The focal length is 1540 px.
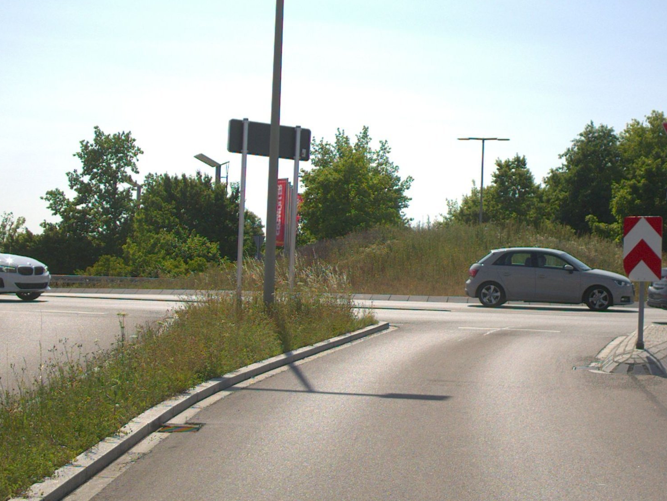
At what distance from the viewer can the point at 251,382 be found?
15.0m

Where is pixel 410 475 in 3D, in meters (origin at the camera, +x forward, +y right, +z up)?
(9.47, 0.47, -1.37)

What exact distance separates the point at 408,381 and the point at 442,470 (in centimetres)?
574

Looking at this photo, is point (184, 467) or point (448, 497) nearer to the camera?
point (448, 497)

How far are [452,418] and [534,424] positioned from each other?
70 centimetres

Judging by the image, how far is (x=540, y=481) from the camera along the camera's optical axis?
934 centimetres

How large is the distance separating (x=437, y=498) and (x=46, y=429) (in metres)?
2.62

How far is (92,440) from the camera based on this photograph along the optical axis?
32.6ft

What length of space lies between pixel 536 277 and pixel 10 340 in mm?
18463

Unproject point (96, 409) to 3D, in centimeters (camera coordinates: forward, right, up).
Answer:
(1042, -160, -107)

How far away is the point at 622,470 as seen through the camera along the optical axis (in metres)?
9.89

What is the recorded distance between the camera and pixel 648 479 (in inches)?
376

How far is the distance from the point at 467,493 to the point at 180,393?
14.9 ft

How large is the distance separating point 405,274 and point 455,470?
37756 mm

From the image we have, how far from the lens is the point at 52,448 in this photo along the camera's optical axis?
9.21m

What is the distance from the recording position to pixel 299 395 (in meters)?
14.0

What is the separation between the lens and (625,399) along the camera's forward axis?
560 inches

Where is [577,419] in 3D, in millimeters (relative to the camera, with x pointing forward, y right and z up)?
(12635, 2005, -1374)

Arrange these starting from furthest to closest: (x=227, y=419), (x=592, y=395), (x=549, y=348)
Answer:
(x=549, y=348)
(x=592, y=395)
(x=227, y=419)

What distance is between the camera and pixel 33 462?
28.3 ft

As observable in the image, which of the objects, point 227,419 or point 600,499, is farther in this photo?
point 227,419

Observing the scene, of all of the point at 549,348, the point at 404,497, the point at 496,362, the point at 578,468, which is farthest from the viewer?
the point at 549,348

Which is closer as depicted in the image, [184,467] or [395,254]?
[184,467]
